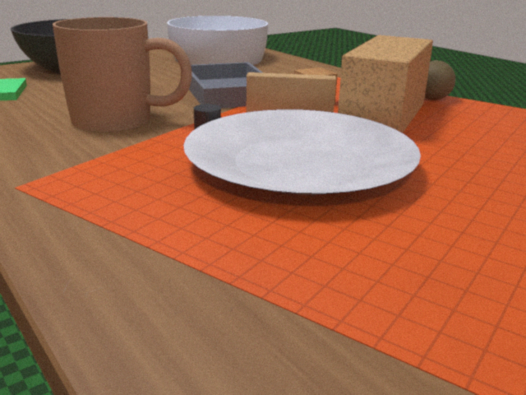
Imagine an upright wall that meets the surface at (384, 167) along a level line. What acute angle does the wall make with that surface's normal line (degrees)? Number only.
21
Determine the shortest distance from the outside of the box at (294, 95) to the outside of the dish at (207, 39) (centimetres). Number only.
21.0
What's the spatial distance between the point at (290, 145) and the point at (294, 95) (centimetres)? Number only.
8.2
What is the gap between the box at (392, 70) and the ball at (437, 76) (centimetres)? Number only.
0.4
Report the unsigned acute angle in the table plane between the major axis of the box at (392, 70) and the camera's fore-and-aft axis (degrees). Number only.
24
